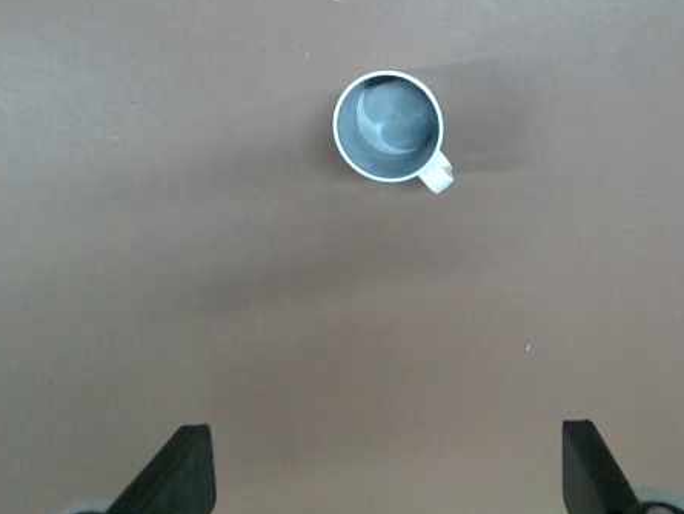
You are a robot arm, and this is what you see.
How far sideways, vertically and forward or back is the cup from the tool tip?
A: right: 24 mm / up: 104 mm / forward: 390 mm
B: left: 24 mm / up: 104 mm / forward: 390 mm
C: left: 24 mm / down: 104 mm / forward: 390 mm
D: right: 24 mm / down: 104 mm / forward: 390 mm
Answer: B
